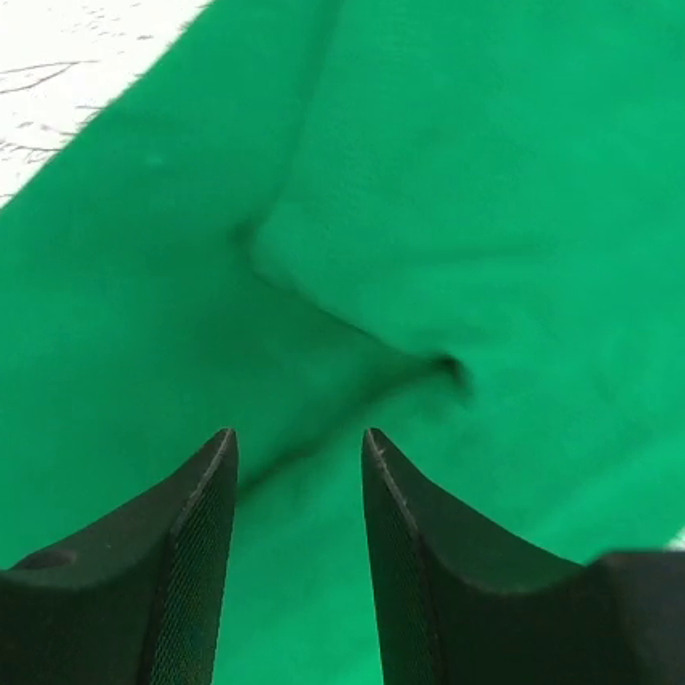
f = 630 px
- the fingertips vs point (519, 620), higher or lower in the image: Higher.
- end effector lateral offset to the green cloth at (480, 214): Right: 5 centimetres.
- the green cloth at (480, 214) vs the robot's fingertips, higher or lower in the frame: Higher.
